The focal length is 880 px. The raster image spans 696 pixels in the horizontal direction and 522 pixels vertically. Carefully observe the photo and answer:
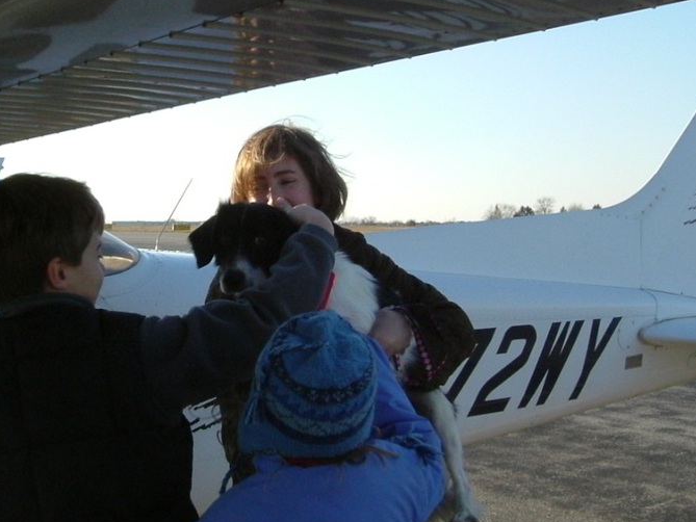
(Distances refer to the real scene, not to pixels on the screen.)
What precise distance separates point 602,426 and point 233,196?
5075 millimetres

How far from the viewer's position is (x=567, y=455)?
564 cm

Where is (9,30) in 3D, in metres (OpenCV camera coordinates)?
(-0.79, -0.54, 2.06)

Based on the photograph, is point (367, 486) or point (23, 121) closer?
point (367, 486)

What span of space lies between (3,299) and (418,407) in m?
0.91

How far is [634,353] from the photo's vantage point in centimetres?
432

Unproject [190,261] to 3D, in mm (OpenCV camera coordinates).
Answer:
(-590, 2, 3326)

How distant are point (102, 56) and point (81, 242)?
1145 mm

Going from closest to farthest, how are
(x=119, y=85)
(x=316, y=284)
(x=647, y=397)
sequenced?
(x=316, y=284), (x=119, y=85), (x=647, y=397)

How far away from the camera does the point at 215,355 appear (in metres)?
1.34

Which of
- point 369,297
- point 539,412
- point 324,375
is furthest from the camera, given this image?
point 539,412

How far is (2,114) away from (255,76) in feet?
3.39

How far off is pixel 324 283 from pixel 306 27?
899 mm

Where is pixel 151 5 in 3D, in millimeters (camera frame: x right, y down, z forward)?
(-414, -538, 1867)

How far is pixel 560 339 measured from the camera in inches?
157

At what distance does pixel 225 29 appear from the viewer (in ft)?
7.06

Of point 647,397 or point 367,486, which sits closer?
point 367,486

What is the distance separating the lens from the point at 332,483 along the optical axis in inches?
47.2

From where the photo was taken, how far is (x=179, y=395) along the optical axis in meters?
1.31

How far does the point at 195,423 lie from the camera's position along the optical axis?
288cm

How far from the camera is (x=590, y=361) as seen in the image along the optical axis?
412 cm

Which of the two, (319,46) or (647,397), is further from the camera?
(647,397)

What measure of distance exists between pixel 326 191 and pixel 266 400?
2.75ft
